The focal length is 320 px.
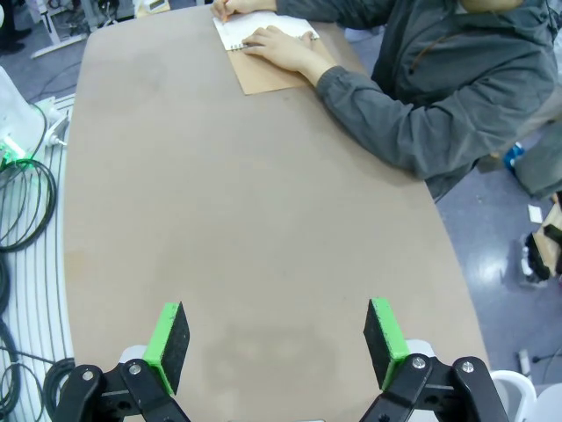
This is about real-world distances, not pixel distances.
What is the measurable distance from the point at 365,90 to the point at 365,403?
469 millimetres

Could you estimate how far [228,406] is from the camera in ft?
1.16

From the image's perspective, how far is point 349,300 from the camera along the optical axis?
421mm

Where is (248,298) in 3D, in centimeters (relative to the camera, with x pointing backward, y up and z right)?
(-40.9, -10.2, -4.2)

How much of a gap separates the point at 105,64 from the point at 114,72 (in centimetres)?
4.4

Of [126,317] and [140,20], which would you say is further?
[140,20]

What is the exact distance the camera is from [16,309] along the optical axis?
47.9 cm

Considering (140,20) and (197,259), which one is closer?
(197,259)

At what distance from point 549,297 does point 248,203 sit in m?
1.99

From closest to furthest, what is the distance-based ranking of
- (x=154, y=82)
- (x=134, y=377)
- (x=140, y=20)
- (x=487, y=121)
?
(x=134, y=377), (x=487, y=121), (x=154, y=82), (x=140, y=20)

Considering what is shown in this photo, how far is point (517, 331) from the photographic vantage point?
131.7 centimetres

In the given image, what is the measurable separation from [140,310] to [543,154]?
2059 millimetres

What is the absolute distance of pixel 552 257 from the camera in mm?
1408

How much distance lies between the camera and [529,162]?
1.51m

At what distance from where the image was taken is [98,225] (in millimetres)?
423

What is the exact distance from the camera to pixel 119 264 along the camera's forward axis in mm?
406

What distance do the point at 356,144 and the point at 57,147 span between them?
685 millimetres

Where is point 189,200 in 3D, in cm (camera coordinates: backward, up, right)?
(-45.3, 2.9, -13.4)

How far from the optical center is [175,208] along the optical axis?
44.5 cm

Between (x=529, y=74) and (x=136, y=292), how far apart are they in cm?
67.2

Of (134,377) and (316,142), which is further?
(316,142)

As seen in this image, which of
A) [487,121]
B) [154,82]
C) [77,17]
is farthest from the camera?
[77,17]

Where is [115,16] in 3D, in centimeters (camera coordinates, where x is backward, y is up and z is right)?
(-168.7, 142.1, -115.3)
